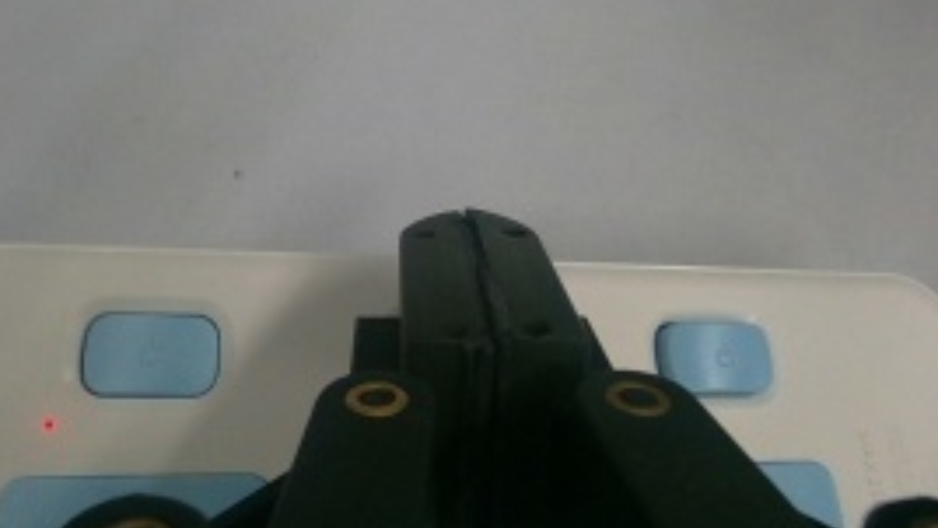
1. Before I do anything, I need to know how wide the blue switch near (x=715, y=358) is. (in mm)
11 millimetres, roughly.
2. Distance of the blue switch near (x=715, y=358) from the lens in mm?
Approximately 119 millimetres.
